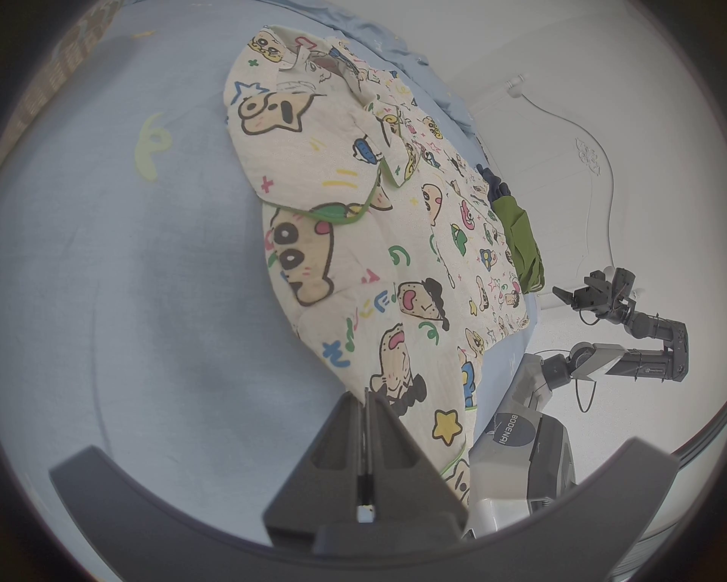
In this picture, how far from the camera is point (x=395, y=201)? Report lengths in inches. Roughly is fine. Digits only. 6
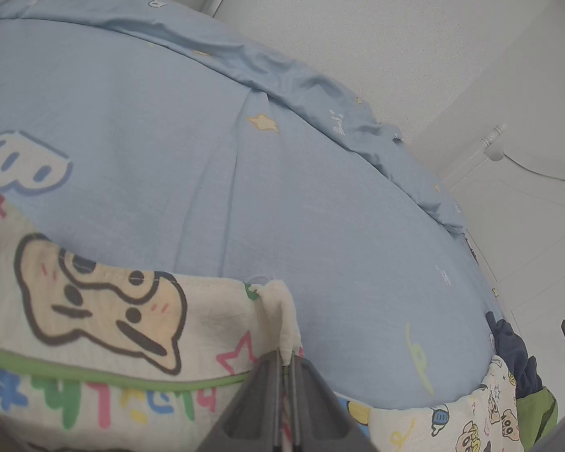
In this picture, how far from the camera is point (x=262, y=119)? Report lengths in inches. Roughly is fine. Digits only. 8
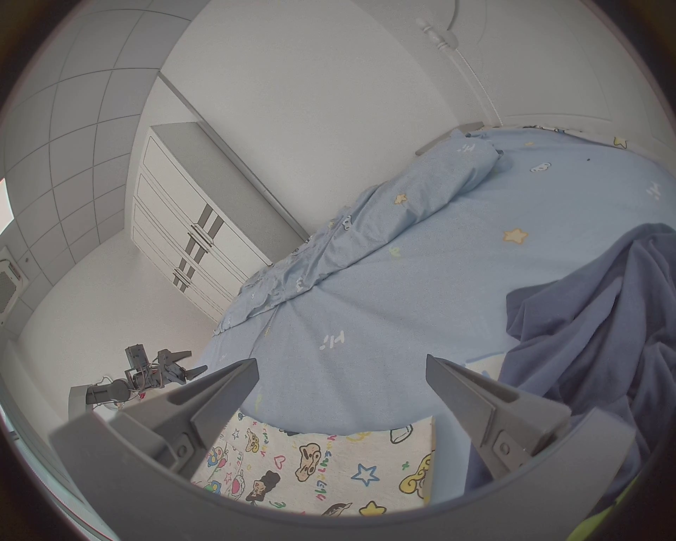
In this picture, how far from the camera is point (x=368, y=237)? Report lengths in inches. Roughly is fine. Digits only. 18
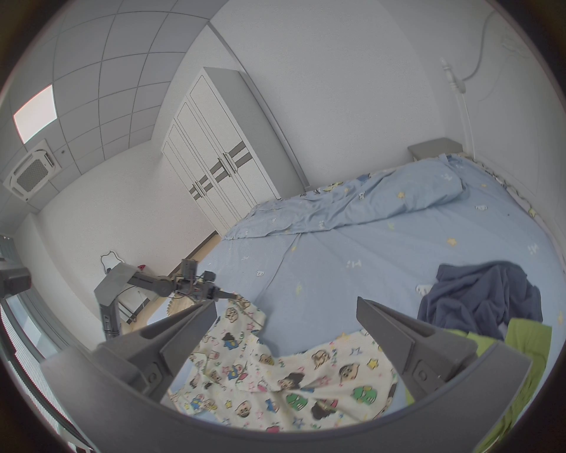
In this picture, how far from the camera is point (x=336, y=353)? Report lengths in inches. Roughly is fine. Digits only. 11
